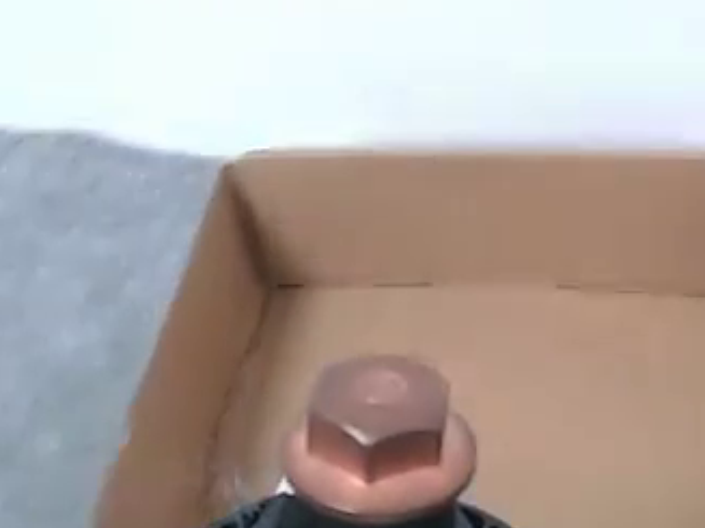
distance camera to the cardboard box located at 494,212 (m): 0.364
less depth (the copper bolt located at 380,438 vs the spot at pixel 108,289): copper bolt located at 380,438
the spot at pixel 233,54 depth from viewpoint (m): 0.434
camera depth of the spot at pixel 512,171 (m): 0.353
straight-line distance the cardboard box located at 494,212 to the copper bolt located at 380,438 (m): 0.266
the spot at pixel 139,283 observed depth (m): 0.422
